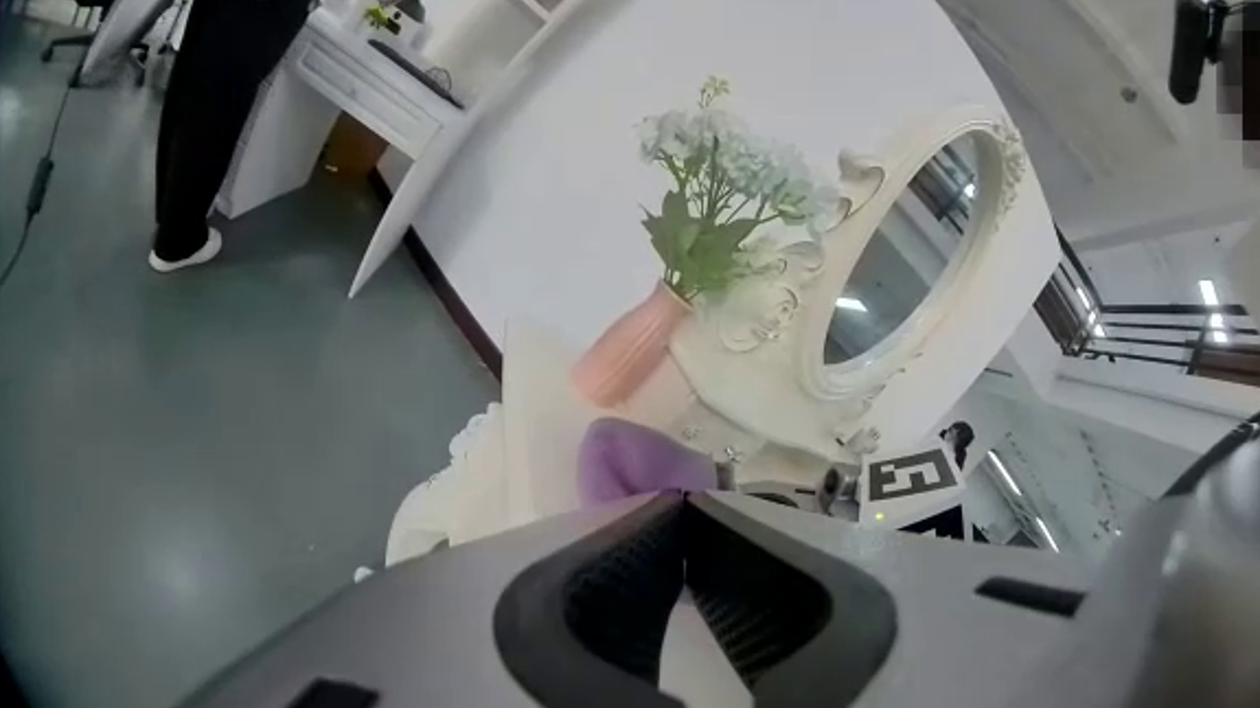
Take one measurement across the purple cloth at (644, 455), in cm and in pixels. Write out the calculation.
Actual size ≈ 8.3 cm
Endpoints: (579, 464), (692, 449)
Size in pixels = √((692 − 579)² + (464 − 449)²) = 114 px
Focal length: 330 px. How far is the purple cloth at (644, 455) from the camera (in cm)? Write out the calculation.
Distance = focal length × actual size / size in pixels = 330 × 8.3 / 114 = 24.0 cm
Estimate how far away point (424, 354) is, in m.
1.100
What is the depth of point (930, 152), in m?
0.361
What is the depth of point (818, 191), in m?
0.207
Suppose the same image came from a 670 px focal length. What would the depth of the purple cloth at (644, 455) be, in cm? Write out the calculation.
Distance = focal length × actual size / size in pixels = 670 × 8.3 / 114 = 48.8 cm
